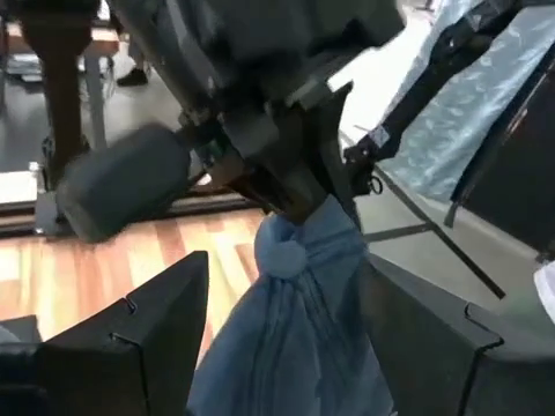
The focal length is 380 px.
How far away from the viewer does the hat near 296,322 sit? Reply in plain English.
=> Somewhere near 0.17 meters.
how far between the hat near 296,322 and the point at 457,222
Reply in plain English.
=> It comes to 2.64 meters.
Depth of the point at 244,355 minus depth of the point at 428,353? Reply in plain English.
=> The point at 244,355 sits 0.09 meters further back.
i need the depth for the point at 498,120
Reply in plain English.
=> Depth: 2.26 meters.
